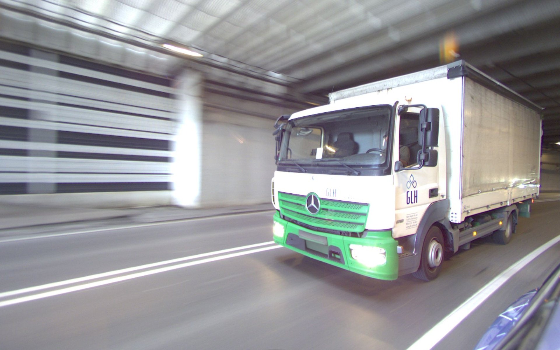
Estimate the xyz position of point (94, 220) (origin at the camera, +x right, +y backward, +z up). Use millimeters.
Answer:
(-4876, -7790, -1265)

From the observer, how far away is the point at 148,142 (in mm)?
10314

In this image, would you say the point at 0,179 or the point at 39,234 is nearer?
the point at 39,234

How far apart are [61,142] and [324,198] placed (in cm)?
846

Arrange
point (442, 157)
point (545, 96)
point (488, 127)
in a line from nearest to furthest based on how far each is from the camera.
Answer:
1. point (442, 157)
2. point (488, 127)
3. point (545, 96)

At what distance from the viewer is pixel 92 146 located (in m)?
9.20

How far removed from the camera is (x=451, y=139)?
4464mm

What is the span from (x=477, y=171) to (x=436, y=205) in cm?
118

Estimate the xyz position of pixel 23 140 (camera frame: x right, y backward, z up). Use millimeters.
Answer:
(-7064, -8081, 846)

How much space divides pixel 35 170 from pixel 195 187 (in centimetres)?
447

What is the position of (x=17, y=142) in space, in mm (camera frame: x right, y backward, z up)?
(-7152, -7989, 778)

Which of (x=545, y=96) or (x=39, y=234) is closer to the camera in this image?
(x=39, y=234)

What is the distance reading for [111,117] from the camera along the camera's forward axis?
956 centimetres

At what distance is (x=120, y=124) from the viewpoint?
9735 millimetres

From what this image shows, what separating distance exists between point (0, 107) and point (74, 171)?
2.34 meters

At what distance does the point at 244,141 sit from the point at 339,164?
295 inches

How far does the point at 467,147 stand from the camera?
427cm

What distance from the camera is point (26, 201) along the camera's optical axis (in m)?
8.10

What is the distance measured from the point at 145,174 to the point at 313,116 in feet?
25.4

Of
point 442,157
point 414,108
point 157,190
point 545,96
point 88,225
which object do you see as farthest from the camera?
point 545,96

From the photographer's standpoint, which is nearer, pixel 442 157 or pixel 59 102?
pixel 442 157

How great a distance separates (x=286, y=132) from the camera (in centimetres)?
479

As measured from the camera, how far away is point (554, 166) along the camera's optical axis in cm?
2905
